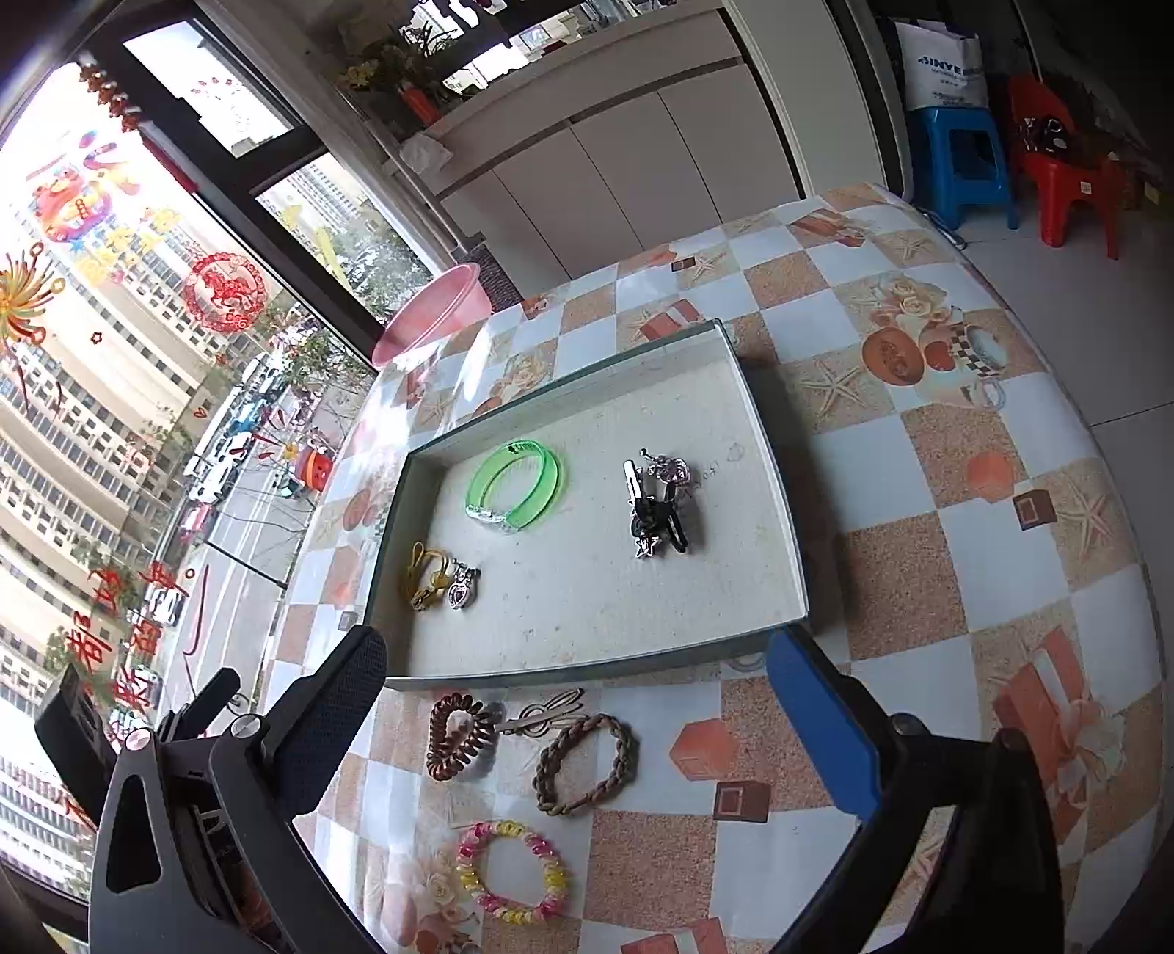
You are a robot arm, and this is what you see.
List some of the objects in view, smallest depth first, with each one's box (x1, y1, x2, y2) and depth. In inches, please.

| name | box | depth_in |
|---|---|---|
| brown braided hair tie | [533, 713, 638, 815] | 7.5 |
| metal hair clip | [624, 449, 689, 558] | 9.6 |
| brown braided hair tie | [426, 693, 495, 782] | 9.8 |
| shallow white box | [366, 322, 808, 689] | 10.5 |
| green plastic wristband | [465, 440, 559, 532] | 12.2 |
| yellow hair tie | [404, 542, 453, 611] | 12.7 |
| pink plastic basin | [372, 263, 492, 368] | 38.9 |
| white plastic bag | [401, 133, 453, 175] | 41.4 |

